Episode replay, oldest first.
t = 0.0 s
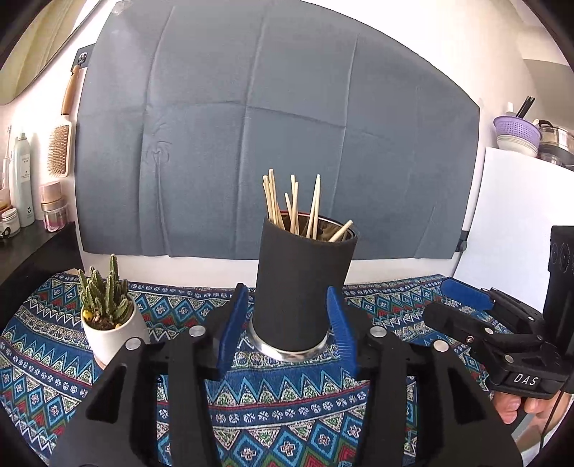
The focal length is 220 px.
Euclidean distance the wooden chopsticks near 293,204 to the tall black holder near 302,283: 10.3 centimeters.
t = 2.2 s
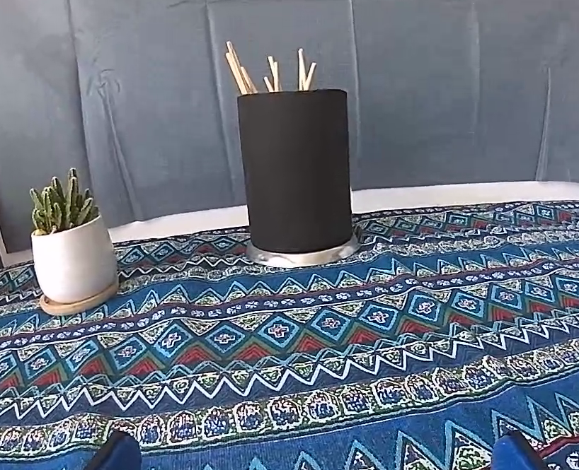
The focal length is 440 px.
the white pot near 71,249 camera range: 34.0 centimeters.
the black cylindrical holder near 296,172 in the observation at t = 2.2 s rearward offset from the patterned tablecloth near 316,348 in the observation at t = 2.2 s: 12.4 centimeters.
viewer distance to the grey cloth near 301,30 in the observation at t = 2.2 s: 58.0 centimeters.
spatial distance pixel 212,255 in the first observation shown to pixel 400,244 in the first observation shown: 49.4 centimeters.
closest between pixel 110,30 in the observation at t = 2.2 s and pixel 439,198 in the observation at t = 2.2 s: Pixel 110,30 in the observation at t = 2.2 s.
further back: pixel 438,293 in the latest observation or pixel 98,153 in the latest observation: Pixel 98,153 in the latest observation.
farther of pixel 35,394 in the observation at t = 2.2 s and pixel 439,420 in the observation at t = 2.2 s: Pixel 35,394 in the observation at t = 2.2 s.
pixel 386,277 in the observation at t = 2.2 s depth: 36.9 centimeters.
